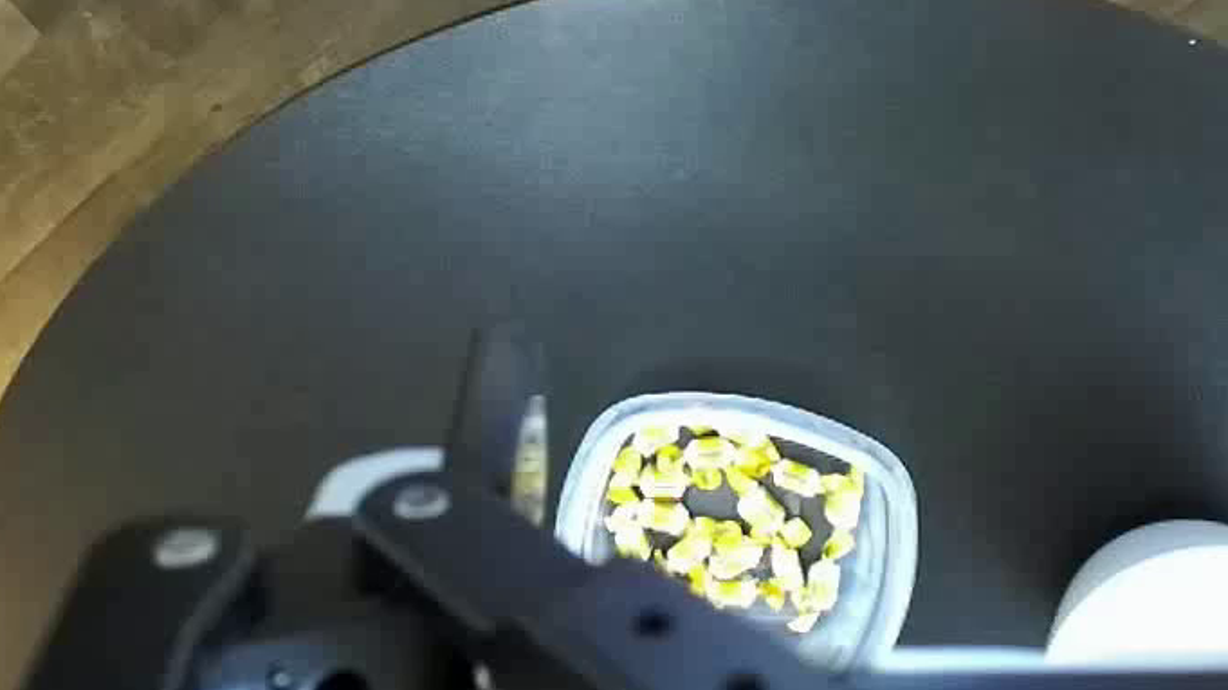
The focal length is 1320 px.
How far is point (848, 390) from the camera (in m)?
0.683
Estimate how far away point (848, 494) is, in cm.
68.7
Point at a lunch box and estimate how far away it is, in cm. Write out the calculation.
Pixel: (889, 535)
Opposite edges: (586, 436), (914, 579)
Size in pixels = √((914 - 586)² + (579 - 436)²) = 358 px
Physical size ≈ 18.8 cm
Distance from the camera = focal length × physical size / size in pixels = 1320 × 18.8 / 358 = 69.3 cm
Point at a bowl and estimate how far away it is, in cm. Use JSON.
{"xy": [1203, 608], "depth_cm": 65.0}
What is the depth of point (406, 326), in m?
0.710
